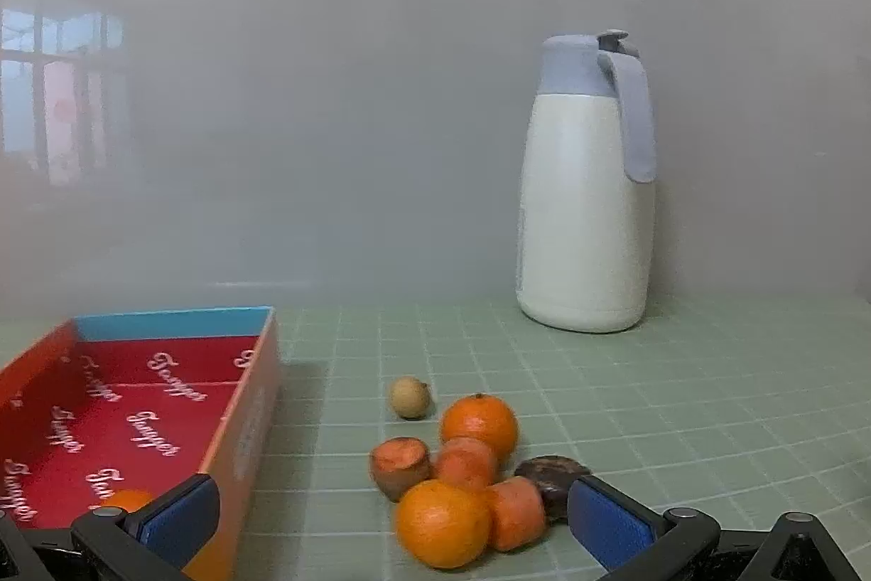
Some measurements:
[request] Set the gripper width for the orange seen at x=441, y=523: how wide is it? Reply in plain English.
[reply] The orange seen at x=441, y=523 measures 41 millimetres across.
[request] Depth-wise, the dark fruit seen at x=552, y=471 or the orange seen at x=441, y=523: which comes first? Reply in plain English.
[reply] Between the orange seen at x=441, y=523 and the dark fruit seen at x=552, y=471, the nearer to the camera turns out to be the orange.
